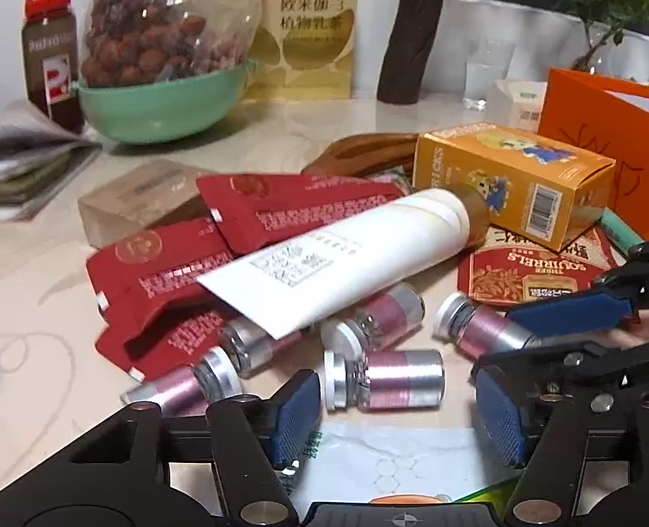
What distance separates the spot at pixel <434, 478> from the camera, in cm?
Close to 13.8 cm.

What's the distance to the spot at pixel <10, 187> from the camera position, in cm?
Approximately 31.5 cm.

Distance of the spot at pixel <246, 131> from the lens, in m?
I'd say 0.451 m.

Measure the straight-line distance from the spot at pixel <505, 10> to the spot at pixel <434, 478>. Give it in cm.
It comes to 64.3 cm.

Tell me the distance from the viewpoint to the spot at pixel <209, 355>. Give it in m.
Looks like 0.169 m.

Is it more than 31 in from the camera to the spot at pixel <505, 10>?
No.

